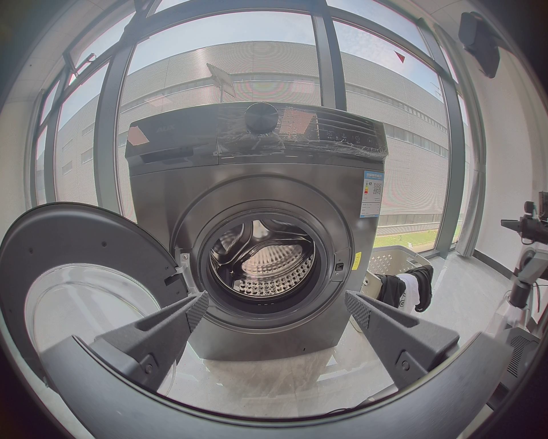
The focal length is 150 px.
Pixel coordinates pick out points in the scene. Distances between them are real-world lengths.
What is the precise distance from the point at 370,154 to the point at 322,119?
0.133 metres

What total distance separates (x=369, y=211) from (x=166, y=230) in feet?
1.548

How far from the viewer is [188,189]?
265 mm

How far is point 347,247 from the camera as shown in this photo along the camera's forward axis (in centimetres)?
34.8

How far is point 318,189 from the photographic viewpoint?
29.4 cm

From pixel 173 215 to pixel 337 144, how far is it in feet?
1.203

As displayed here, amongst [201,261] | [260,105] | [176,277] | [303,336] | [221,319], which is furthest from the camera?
[303,336]

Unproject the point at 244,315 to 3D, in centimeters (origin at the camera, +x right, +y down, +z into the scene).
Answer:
(-8.2, 27.6, 37.8)

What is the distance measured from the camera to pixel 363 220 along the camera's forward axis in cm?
32.9

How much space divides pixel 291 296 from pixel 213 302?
0.755 feet

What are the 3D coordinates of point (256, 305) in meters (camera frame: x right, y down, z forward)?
(-0.050, 0.265, 0.418)

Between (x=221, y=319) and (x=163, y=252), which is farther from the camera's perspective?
(x=221, y=319)

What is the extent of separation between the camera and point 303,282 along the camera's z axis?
440mm

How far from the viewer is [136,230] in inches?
7.88

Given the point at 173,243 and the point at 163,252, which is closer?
the point at 163,252

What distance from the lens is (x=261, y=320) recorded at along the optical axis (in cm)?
38.8

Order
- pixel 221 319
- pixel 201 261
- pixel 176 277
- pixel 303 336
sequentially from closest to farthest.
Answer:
pixel 176 277
pixel 201 261
pixel 221 319
pixel 303 336

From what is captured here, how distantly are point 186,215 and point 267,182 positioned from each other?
0.592ft

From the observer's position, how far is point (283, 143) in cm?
25.4

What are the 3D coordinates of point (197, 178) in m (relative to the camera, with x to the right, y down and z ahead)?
(-0.145, -0.078, 0.260)

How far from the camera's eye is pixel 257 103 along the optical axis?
9.33 inches

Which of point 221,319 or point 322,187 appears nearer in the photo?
point 322,187

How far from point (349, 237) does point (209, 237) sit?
0.326 metres
